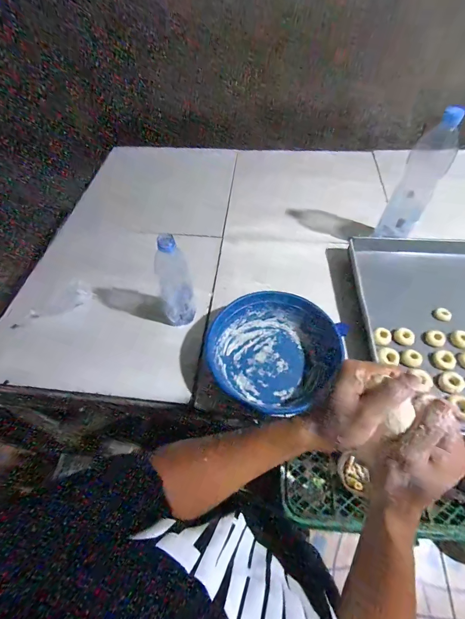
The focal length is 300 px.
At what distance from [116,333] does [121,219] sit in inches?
12.68

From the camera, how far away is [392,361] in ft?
2.10

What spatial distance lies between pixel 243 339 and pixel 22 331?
1.738 ft

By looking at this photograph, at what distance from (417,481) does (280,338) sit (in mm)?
428

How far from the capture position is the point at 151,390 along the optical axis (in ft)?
3.03

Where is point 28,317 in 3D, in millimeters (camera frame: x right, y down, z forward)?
(-490, 19, 729)

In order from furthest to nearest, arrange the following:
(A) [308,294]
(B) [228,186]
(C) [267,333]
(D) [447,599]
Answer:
(D) [447,599] → (B) [228,186] → (A) [308,294] → (C) [267,333]

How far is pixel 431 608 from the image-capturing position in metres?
1.15

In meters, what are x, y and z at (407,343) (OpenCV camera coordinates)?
(0.388, 0.075, 0.677)

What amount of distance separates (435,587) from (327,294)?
4.249ft

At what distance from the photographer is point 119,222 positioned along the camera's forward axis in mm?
838

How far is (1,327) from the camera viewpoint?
0.69 metres

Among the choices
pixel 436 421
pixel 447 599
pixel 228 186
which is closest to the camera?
pixel 436 421

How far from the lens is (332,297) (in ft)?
2.53

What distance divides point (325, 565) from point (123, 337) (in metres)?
0.71

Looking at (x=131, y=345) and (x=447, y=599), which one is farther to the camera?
(x=447, y=599)

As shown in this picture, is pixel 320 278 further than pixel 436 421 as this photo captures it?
Yes

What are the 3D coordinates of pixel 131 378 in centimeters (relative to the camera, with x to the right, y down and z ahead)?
(-29.9, 20.6, 90.2)

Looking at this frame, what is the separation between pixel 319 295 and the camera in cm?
77.9

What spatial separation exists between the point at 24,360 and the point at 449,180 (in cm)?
145.0

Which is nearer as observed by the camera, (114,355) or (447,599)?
(114,355)

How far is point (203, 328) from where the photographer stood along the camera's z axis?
2.429ft

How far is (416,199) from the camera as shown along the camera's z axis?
770 mm
